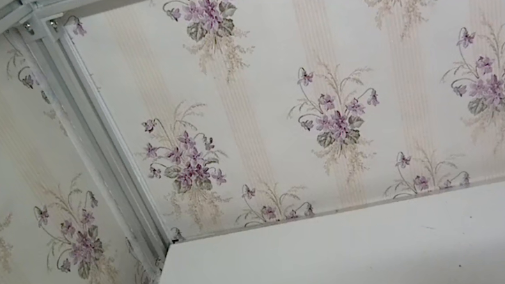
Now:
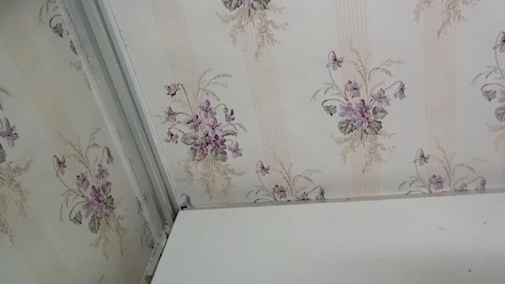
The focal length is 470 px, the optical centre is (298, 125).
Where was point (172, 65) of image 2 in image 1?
[146, 102]
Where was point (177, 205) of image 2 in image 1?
[168, 240]
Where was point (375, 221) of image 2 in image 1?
[364, 229]
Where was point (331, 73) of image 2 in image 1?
[303, 89]
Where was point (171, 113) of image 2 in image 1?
[151, 149]
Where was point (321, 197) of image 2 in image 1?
[309, 212]
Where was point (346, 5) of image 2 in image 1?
[309, 22]
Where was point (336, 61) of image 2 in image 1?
[306, 77]
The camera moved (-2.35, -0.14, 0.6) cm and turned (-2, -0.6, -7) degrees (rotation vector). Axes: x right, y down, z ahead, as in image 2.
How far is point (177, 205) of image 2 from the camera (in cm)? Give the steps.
Match in image 1: (168, 240)
Lens distortion: small, but non-square pixels can throw off triangulation
Depth by eye ≈ 73.5 cm
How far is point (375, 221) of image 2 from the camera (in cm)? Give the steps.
Match in image 1: (364, 229)
Lens distortion: small, but non-square pixels can throw off triangulation
Depth by eye ≈ 63.9 cm
